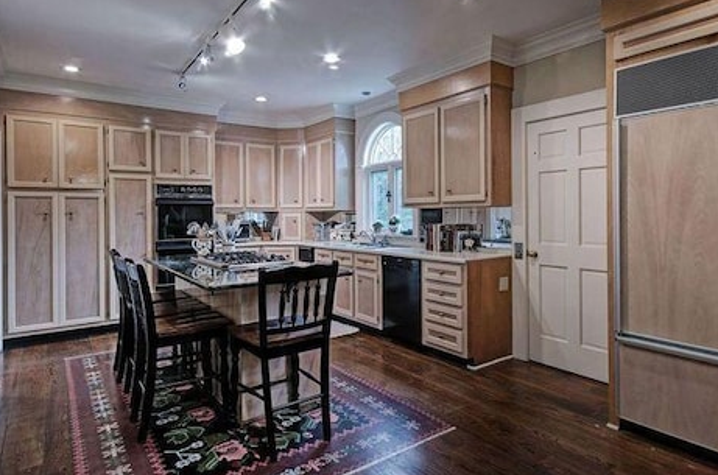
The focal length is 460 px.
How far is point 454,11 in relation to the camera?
3.17 metres

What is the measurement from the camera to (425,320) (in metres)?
4.25

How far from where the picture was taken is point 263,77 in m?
4.81

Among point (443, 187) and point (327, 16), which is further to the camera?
point (443, 187)

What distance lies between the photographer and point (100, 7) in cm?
319

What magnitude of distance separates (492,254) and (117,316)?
4155mm

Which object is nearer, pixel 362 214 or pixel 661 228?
pixel 661 228

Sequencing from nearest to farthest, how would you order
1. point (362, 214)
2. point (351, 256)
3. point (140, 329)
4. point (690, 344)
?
1. point (690, 344)
2. point (140, 329)
3. point (351, 256)
4. point (362, 214)

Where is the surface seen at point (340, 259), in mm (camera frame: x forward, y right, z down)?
(5396, -204, 242)

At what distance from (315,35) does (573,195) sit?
7.93ft

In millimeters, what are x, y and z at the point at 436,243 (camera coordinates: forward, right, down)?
(4454, 763, 53)

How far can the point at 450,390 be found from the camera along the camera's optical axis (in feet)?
11.3

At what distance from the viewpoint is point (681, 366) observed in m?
2.42

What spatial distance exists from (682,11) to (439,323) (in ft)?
9.29

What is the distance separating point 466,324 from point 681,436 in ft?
5.42

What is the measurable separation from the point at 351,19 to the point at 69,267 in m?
3.94

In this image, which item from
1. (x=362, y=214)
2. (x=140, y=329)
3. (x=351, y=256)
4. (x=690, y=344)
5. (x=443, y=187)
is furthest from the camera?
(x=362, y=214)

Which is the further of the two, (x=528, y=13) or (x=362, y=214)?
(x=362, y=214)

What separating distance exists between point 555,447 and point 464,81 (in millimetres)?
2938

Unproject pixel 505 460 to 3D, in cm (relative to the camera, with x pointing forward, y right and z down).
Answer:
(247, 78, 117)

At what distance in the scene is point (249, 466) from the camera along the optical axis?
249 centimetres

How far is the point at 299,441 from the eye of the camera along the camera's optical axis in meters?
2.73

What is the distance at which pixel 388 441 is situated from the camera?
2.71 meters
